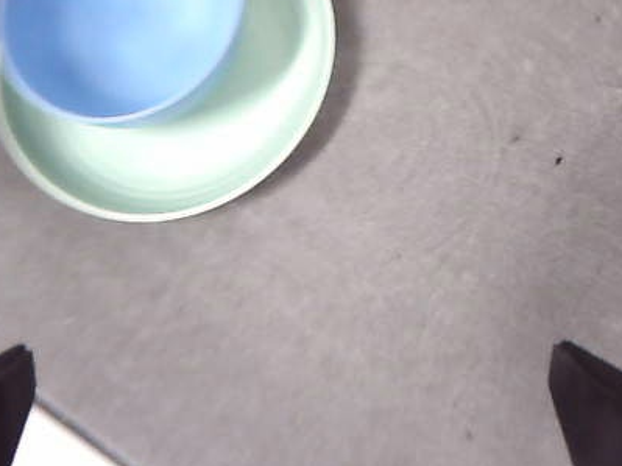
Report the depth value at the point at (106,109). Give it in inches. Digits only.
15
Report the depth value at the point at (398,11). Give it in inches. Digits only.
16
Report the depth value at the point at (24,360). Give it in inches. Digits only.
5
